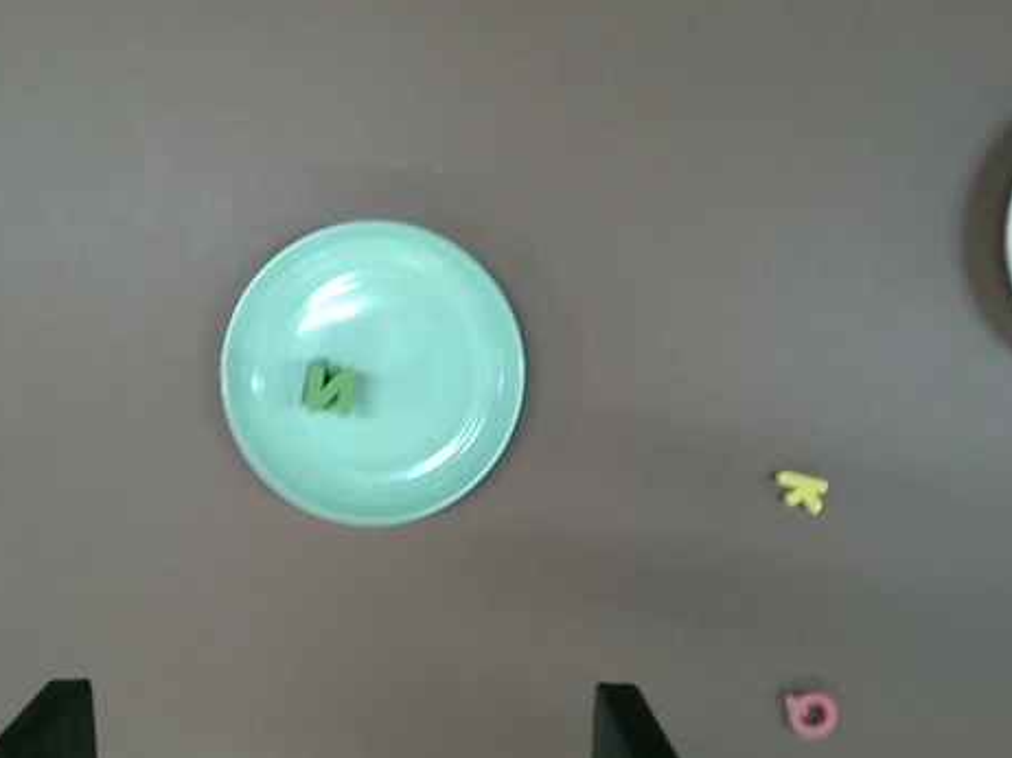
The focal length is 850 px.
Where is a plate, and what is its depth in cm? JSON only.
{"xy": [373, 362], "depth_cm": 58.1}
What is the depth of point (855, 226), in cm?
56.3
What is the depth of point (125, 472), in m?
0.60
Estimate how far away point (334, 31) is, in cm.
56.3
